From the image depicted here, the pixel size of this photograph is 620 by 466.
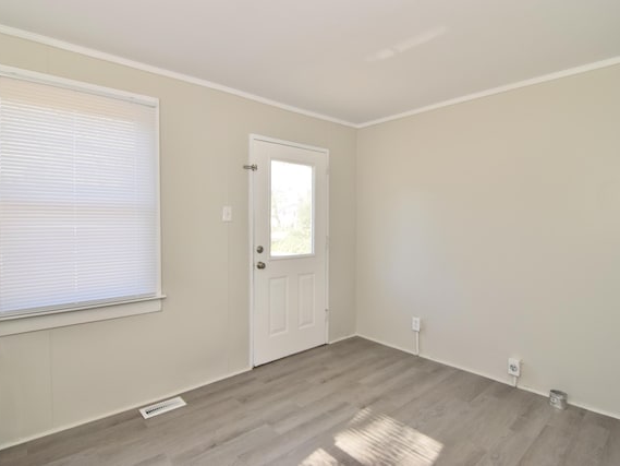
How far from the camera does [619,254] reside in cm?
241

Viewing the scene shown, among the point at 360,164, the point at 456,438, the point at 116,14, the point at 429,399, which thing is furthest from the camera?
the point at 360,164

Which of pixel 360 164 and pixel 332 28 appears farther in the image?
pixel 360 164

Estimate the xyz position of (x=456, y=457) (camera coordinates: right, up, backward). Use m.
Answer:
(0.82, -1.26, -1.99)

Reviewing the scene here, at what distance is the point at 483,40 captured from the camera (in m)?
2.13

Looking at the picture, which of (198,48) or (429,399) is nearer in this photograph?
(198,48)

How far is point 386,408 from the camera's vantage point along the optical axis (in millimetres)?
2491

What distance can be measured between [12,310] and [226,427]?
145cm

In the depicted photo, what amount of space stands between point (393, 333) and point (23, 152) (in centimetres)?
342

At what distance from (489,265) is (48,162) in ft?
10.9

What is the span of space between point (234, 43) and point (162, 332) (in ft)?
6.71

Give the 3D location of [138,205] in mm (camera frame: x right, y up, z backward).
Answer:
(-1206, 193, -2410)

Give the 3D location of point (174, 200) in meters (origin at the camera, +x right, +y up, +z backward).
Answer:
(-1.02, 0.25, -2.58)

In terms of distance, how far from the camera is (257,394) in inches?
104

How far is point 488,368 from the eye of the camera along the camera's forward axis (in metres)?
3.01

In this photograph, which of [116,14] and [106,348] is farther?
[106,348]

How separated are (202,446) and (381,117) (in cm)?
329

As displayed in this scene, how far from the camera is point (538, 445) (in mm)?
2114

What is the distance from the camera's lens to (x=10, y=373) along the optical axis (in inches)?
77.4

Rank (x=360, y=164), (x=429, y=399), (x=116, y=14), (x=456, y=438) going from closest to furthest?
(x=116, y=14)
(x=456, y=438)
(x=429, y=399)
(x=360, y=164)

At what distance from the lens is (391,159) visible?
12.1 ft

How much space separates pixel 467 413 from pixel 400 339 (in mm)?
1194

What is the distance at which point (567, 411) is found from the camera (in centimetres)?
249
